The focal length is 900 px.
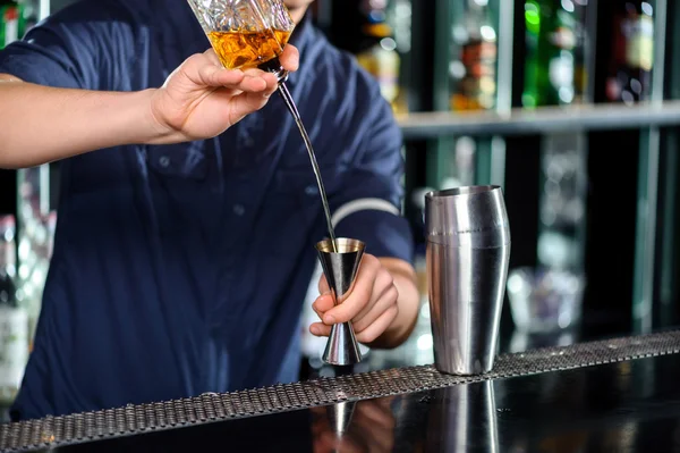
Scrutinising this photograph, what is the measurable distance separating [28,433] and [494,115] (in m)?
1.98

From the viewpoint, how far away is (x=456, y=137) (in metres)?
2.89

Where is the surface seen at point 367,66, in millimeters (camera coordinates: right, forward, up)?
(80, 2604, 463)

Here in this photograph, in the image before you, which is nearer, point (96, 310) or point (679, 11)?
point (96, 310)

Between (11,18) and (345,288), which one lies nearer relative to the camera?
(345,288)

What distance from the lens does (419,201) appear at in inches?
110

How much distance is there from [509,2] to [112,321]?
5.90ft

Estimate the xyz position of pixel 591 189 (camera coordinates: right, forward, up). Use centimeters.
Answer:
(92, 328, 14)

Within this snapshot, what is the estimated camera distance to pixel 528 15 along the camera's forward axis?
2.94 m

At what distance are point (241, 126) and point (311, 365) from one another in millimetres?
977

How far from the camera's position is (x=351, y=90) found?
1808 millimetres

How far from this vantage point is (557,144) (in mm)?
3168

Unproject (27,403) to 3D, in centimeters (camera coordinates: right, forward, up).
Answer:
(-58, 168, -33)

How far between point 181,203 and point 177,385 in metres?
0.35

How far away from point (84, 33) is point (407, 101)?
1350 millimetres

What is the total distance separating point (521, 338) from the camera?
292 centimetres

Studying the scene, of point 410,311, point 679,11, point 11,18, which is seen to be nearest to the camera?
point 410,311

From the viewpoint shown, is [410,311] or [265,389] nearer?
[265,389]

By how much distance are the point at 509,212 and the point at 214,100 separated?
81.0 inches

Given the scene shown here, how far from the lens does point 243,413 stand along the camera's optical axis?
1002 millimetres

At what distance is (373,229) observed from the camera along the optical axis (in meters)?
1.56

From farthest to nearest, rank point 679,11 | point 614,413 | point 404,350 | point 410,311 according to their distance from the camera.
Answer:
point 679,11 → point 404,350 → point 410,311 → point 614,413

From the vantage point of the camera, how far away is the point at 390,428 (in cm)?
95
